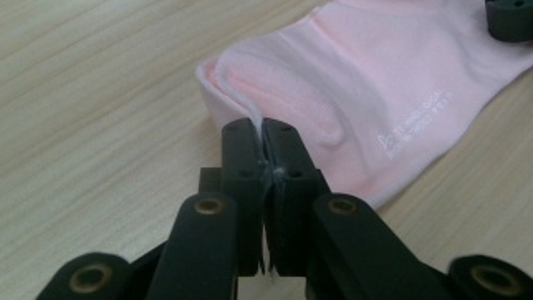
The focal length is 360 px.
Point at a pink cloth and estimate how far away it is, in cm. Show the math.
Location: (381, 73)
Edge pixels: (326, 4), (443, 152)
Span in pixels = √((443 − 326)² + (152 − 4)²) = 189 px
Physical span ≈ 8.5 cm
Depth = focal length × physical span / span in pixels = 360 × 8.5 / 189 = 16.2 cm
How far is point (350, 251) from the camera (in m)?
0.06
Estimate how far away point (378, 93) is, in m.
0.16
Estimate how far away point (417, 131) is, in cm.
14.5
